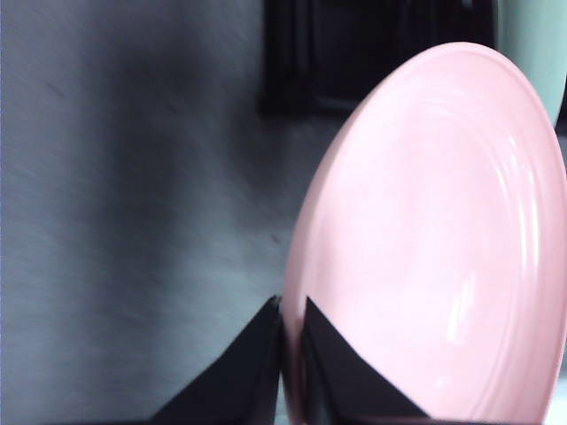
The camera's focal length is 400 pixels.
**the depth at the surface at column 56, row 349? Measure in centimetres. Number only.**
25.5

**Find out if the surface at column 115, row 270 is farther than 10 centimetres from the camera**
yes

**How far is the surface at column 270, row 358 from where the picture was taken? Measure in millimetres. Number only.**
93

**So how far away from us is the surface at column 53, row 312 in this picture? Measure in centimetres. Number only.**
25.6

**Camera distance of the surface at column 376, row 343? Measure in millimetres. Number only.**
155

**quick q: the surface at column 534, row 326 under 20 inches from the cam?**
yes

